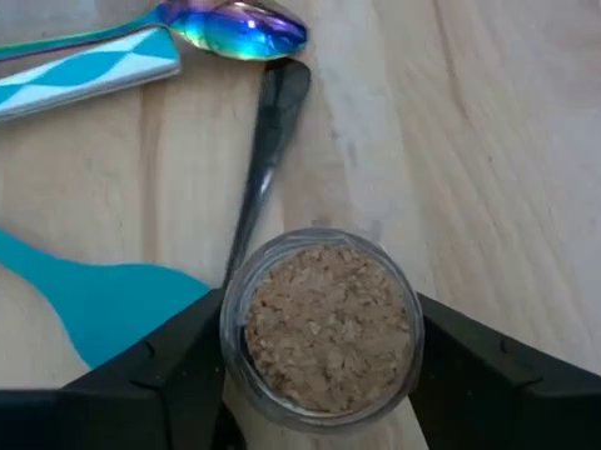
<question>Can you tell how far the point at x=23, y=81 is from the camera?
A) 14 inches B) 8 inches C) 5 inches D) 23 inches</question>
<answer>C) 5 inches</answer>
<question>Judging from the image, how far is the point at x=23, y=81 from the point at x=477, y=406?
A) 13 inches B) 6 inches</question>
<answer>B) 6 inches</answer>
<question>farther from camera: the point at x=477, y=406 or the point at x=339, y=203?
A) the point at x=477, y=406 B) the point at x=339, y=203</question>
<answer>B) the point at x=339, y=203</answer>
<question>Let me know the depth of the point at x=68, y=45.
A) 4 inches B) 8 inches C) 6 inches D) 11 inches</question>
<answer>C) 6 inches</answer>
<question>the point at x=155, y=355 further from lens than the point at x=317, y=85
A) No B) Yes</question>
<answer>A) No</answer>
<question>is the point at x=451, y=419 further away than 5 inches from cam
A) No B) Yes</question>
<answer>A) No</answer>
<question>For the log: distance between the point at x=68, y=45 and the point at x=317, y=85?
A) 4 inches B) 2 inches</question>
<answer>A) 4 inches</answer>
